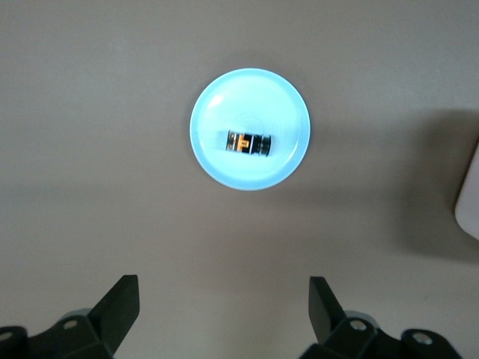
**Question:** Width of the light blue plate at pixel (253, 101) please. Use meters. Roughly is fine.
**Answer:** Approx. 0.19 m.

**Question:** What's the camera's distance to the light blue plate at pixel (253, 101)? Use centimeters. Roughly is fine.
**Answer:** Approx. 45 cm.

